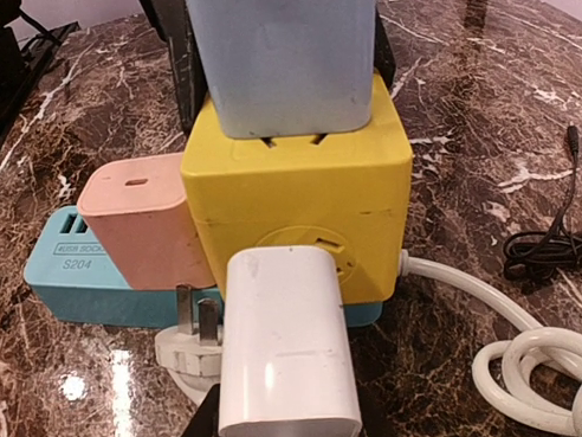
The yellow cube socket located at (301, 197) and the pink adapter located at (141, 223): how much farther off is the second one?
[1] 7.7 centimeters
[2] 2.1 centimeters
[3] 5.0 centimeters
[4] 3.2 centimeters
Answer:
2
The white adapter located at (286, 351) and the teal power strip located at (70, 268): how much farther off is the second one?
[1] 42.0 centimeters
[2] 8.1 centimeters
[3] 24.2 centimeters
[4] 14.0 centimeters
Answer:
2
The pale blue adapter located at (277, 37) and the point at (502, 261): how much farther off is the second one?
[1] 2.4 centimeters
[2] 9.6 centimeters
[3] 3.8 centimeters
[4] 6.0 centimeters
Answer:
2
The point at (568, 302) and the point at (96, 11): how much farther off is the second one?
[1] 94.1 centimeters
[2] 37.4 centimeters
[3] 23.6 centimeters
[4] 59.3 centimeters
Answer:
2
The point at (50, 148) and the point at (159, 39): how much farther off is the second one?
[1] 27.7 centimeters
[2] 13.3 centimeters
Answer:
2
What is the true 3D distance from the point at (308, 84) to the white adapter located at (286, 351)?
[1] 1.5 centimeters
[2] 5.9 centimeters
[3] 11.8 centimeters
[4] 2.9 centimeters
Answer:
2
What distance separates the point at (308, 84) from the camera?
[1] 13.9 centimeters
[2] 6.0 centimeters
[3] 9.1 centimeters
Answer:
3
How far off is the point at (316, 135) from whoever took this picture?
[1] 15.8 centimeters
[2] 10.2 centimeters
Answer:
2
